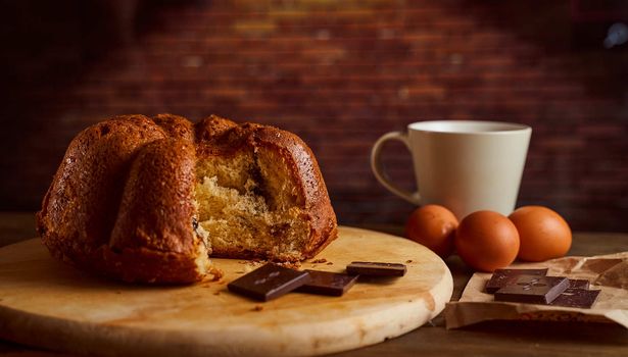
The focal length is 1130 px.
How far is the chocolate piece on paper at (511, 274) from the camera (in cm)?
79.0
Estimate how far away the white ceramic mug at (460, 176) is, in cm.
94.2
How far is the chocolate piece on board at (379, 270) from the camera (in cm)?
76.6
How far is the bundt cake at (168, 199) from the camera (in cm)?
79.5
